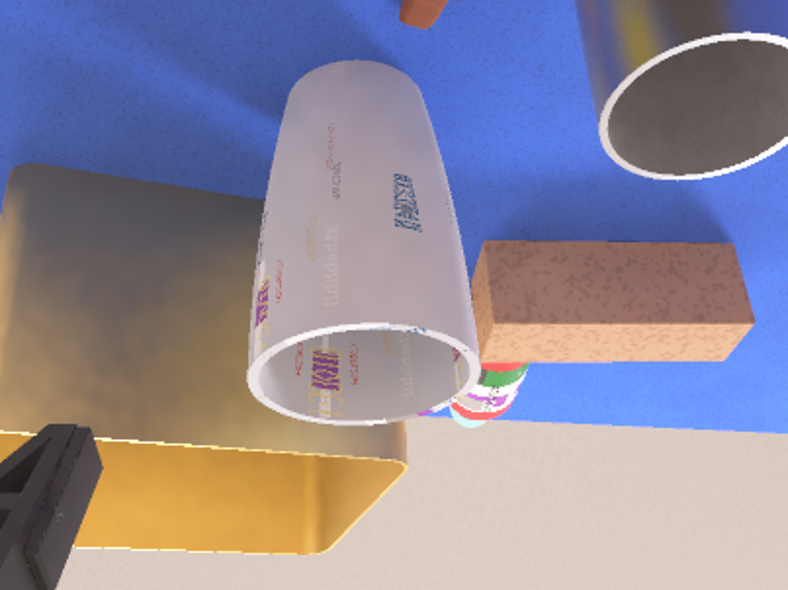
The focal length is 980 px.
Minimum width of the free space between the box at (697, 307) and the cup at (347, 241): 98 millimeters
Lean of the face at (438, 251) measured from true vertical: 3 deg
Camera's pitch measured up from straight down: 60 deg
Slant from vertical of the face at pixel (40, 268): 0 deg
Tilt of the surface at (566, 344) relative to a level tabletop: 0 deg
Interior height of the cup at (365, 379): 140 millimeters
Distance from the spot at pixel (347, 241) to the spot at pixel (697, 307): 272 millimeters
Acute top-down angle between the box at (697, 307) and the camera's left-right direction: 5 deg
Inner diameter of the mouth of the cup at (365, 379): 85 millimeters
